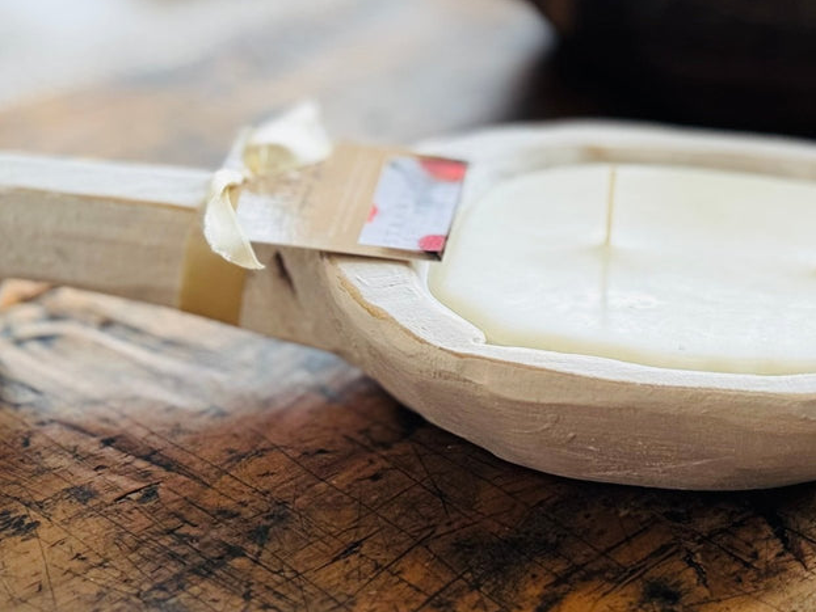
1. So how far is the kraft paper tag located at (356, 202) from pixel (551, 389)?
9.6 centimeters
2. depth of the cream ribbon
63.2 centimeters
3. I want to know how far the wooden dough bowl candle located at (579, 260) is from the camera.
59.9 centimeters
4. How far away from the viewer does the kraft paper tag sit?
61.5 centimeters
